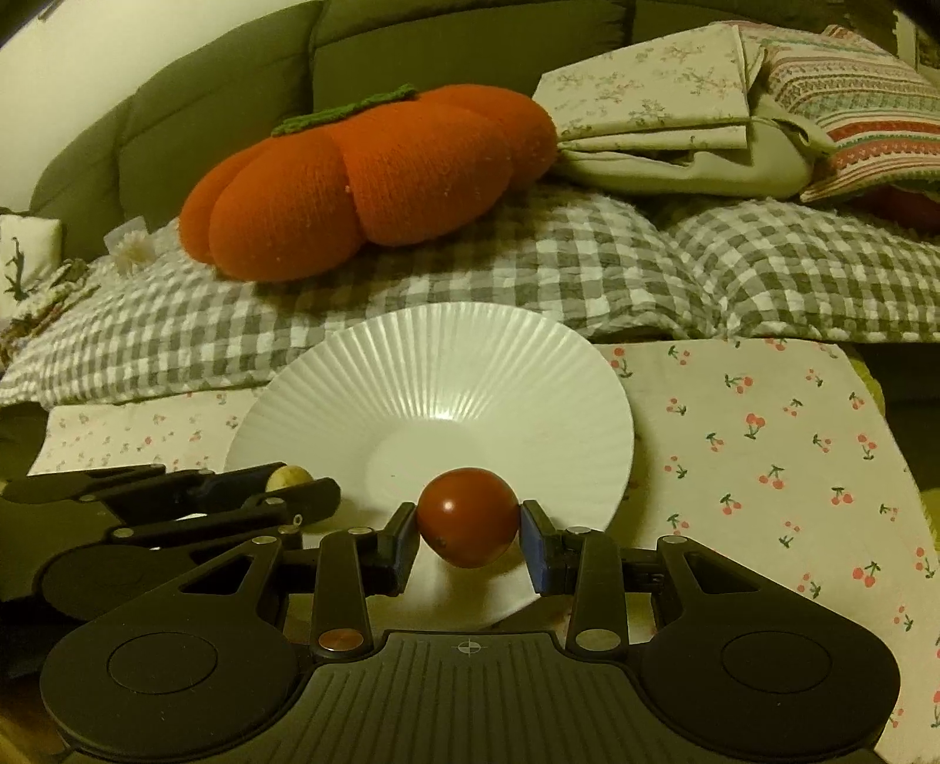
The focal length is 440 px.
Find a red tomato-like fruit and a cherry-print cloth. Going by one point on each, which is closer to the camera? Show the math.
Red tomato-like fruit: at (468, 510), depth ~ 13.3 cm
Cherry-print cloth: at (768, 455), depth ~ 20.3 cm
Compare the depths: 13.3 < 20.3
Closer to the camera: red tomato-like fruit
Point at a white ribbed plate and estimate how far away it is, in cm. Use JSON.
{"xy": [406, 396], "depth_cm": 27.2}
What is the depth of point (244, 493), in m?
0.183
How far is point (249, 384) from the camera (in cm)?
32.1
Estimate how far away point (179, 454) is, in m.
0.287
